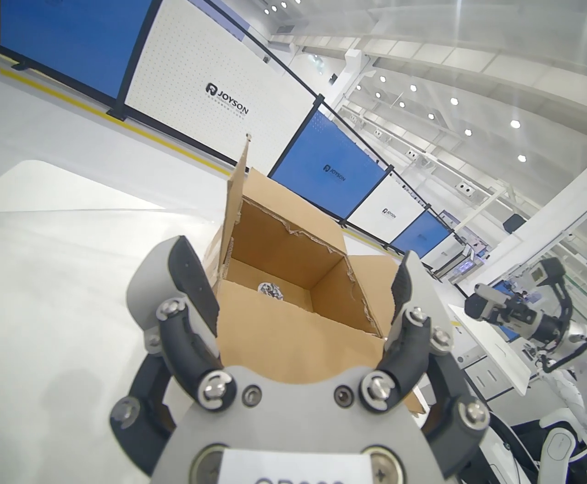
Work out how far the spot at pixel (108, 165) is from the camera's viewpoint. Answer: Estimated at 1.34 m.
Looking at this photo, what's the depth of the spot at pixel (268, 112)? Answer: It's 2.15 m away.
Which would the camera see as farther away: the spot at pixel (503, 141) or the spot at pixel (296, 299)? Answer: It would be the spot at pixel (503, 141).
Given the spot at pixel (330, 211) and the spot at pixel (85, 121), return the one closer to the camera. Answer: The spot at pixel (85, 121) sits closer.
Give the depth of the spot at pixel (175, 175) relative to the camera. Answer: Somewhere near 1.72 m.
